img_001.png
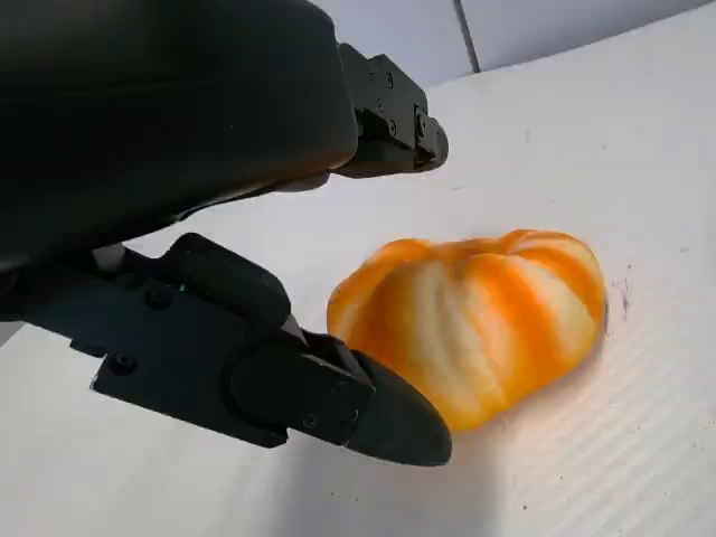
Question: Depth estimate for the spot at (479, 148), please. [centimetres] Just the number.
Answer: 31.9

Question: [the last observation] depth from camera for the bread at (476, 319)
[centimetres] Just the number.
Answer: 14.1

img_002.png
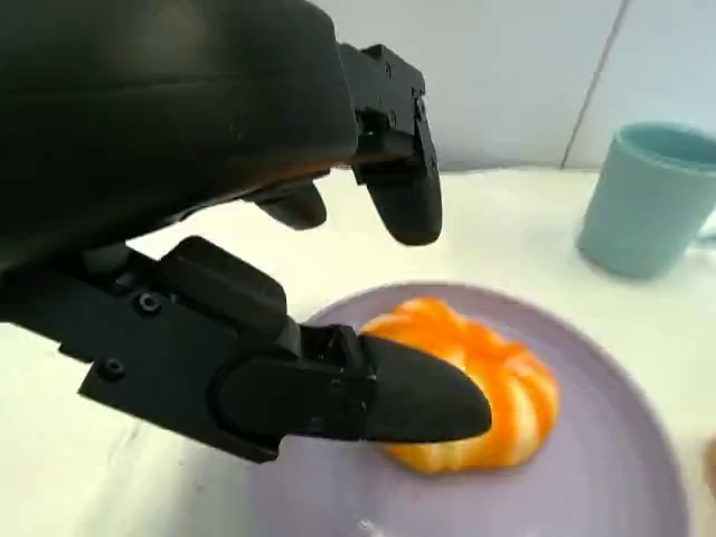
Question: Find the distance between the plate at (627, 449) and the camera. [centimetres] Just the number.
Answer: 20.9

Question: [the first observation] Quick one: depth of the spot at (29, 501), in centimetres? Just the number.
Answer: 23.9

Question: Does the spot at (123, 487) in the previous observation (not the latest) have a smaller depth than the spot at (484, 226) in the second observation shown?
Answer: Yep.

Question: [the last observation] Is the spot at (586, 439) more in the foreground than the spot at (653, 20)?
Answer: Yep.

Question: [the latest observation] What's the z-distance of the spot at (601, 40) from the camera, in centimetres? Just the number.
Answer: 36.4

